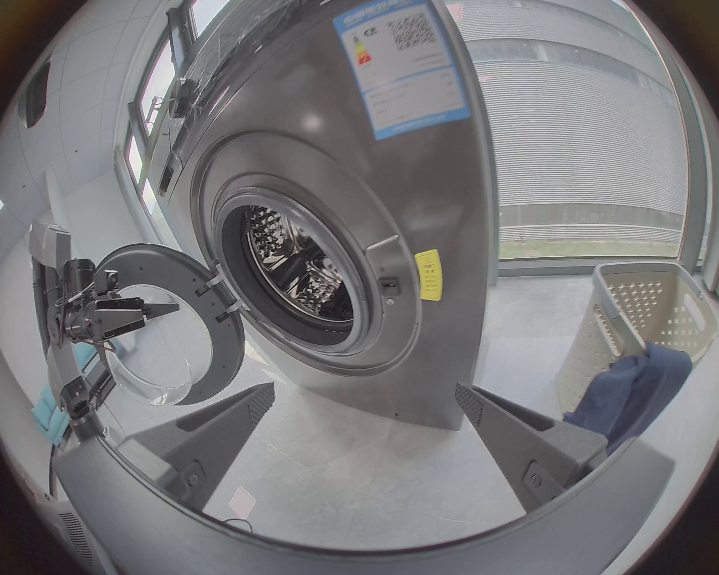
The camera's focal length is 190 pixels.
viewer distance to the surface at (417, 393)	32cm
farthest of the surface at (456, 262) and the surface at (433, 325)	the surface at (433, 325)
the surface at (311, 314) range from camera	46cm
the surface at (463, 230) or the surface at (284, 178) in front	the surface at (463, 230)
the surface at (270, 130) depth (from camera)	14cm
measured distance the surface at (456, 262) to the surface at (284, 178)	19cm
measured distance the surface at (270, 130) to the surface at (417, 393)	43cm
